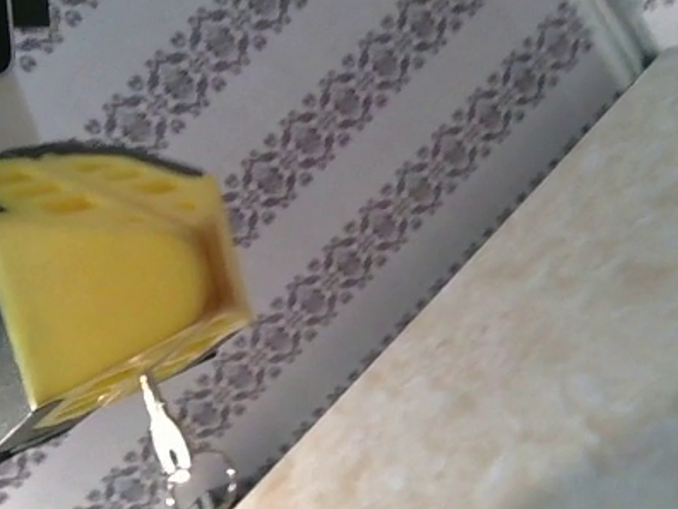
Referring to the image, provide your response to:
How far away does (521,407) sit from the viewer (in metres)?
0.53

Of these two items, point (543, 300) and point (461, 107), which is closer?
point (543, 300)

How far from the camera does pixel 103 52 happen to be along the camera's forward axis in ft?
2.14

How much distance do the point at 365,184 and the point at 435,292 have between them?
160 mm

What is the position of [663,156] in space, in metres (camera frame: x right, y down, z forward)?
(0.301, -0.089, 0.644)

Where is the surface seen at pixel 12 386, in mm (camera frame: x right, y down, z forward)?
(-58, 23, 115)

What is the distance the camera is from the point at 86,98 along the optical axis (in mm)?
654

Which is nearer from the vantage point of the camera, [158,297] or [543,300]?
[158,297]

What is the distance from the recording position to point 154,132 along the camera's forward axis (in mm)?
683

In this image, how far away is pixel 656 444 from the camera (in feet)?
1.40

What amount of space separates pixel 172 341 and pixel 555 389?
1.510ft

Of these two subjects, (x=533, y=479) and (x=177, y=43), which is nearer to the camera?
(x=533, y=479)

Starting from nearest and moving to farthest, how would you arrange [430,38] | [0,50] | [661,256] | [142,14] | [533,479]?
[0,50] < [533,479] < [661,256] < [142,14] < [430,38]

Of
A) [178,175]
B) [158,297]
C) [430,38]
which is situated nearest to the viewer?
[158,297]

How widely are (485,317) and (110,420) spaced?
0.41 m

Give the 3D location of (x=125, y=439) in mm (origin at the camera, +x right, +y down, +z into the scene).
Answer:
(-237, 205, 723)

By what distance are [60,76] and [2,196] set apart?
0.58m

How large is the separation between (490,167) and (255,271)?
308 mm

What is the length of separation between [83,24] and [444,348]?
0.46m

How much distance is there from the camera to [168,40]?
0.67 m

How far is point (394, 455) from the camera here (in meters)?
0.59

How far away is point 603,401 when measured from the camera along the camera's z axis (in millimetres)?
480

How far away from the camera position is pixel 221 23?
689 mm
